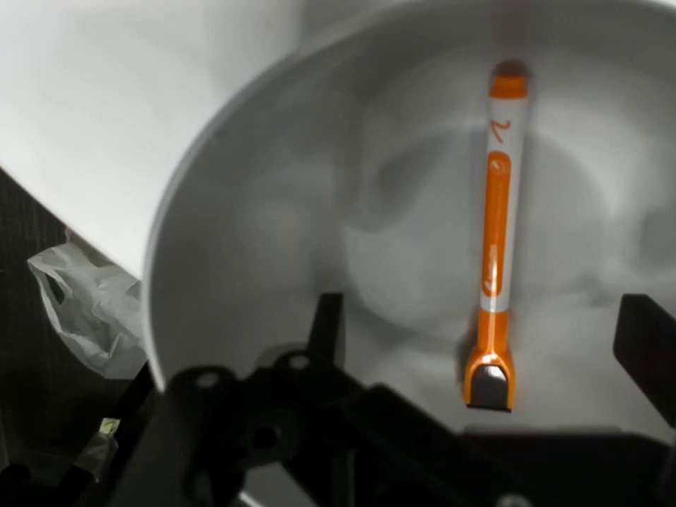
depth of the light-grey bowl located at column 245, row 211
(in meters) About 0.135 metres
the depth at the point at column 296, row 298, in meters? About 0.175 metres
What's the range from the camera to the pen located at column 498, row 226, in meters? About 0.161 metres
For this photo, is the point at column 140, row 210 or the point at column 22, row 408 closer to the camera? The point at column 140, row 210
Of the point at column 376, row 381 and the point at column 208, row 161, is the latter farther from the camera? Nope
Could you estimate how far the point at column 399, row 247 is from the camera, in meters? About 0.184 metres
